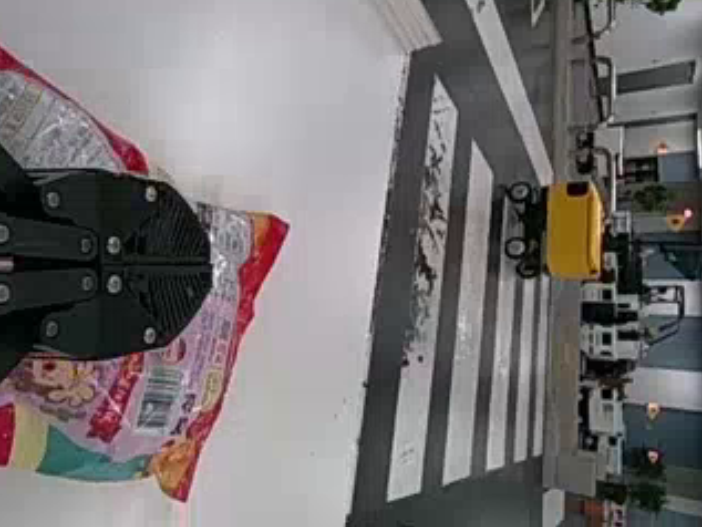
1. Estimate depth: the surface at column 479, row 213.
340.6 cm
2. Let me know the depth of the surface at column 249, row 45.
35.5 cm
3. How far into the scene is the surface at column 125, row 91, counting from the camera?
27.1 cm
